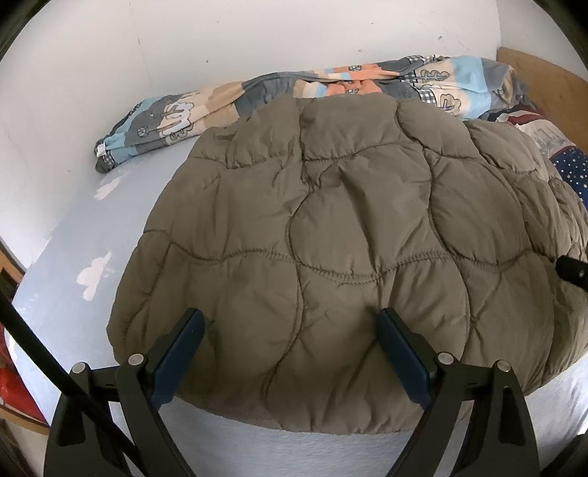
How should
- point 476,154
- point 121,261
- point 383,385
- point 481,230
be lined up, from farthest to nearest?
point 121,261 → point 476,154 → point 481,230 → point 383,385

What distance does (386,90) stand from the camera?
540 mm

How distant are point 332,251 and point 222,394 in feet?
0.33

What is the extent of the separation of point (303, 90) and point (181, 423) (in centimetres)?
74.9

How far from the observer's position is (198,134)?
0.66m

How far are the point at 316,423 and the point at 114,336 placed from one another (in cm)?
14.0

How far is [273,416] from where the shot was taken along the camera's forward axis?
0.10 meters

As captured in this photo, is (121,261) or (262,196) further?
(121,261)

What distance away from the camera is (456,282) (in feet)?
0.32

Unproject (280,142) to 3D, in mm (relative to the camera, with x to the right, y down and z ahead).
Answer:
(-12, -83, 189)

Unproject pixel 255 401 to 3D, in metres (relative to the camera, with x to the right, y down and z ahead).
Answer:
(-0.020, 0.086, 0.098)

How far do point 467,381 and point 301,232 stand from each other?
11.3 cm

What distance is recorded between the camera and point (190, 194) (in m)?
0.18

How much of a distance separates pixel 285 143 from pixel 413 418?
0.21 meters

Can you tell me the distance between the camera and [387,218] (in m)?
0.12

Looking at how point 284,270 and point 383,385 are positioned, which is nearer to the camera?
point 383,385

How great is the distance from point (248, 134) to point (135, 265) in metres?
0.15

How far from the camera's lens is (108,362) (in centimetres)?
17.1

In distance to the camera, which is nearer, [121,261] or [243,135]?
[243,135]

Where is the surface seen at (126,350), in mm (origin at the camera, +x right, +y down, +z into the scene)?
(-108, 72, 107)

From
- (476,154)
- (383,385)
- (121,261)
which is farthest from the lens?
(121,261)

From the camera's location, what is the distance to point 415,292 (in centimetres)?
10.0

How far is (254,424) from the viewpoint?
0.10 meters
